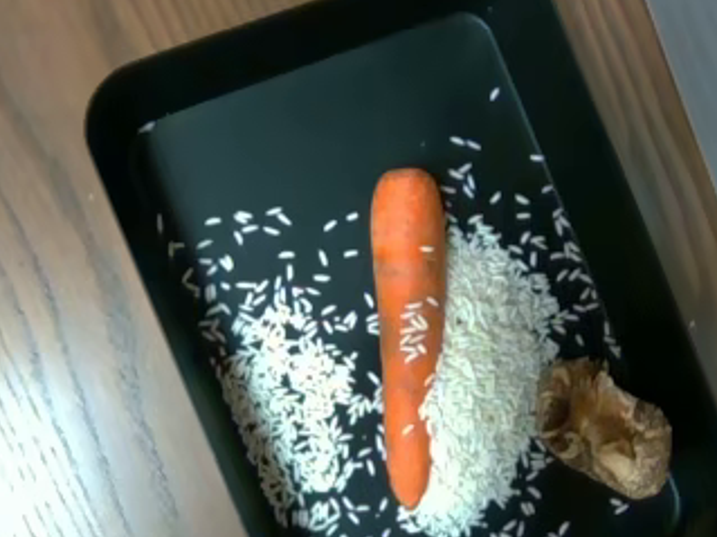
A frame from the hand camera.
The carrot @ x=410, y=221: how long?
[A] 13.2 centimeters
[B] 27.3 centimeters
[A] 13.2 centimeters
How much is the width of the carrot @ x=410, y=221?
[A] 1.1 centimeters
[B] 2.4 centimeters
[B] 2.4 centimeters
Tell me the distance from the viewpoint to the black tray @ x=255, y=122.
[A] 55.4 centimeters
[B] 99.5 centimeters
[C] 30.8 centimeters
[D] 17.2 centimeters
[C] 30.8 centimeters
